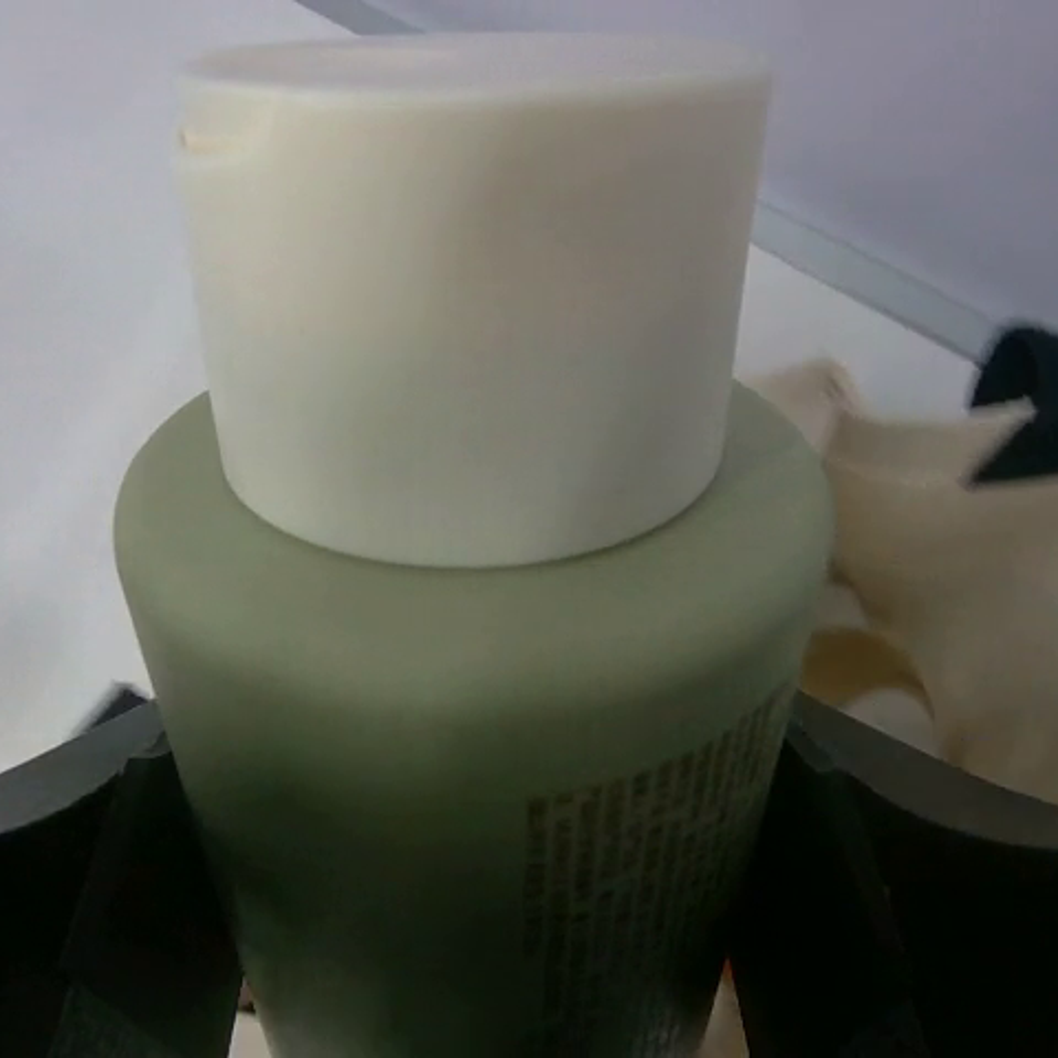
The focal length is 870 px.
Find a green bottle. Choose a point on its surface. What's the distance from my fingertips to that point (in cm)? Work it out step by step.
Where the fingertips would meet: at (483, 651), depth ≈ 14.9 cm
Green bottle: at (472, 556), depth ≈ 6.8 cm
Ahead = object depth - fingertip depth = 6.8 - 14.9 = -8.1 cm
Right of the fingertips ≈ 0.0 cm
Down from the fingertips ≈ -1.8 cm
Distance = sqrt(ahead^2 + right^2 + down^2) = sqrt((-8.1)^2 + 0.0^2 + (-1.8)^2) = 8.3 cm
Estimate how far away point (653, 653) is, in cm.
6.4
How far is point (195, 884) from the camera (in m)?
0.101
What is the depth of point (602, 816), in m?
0.069
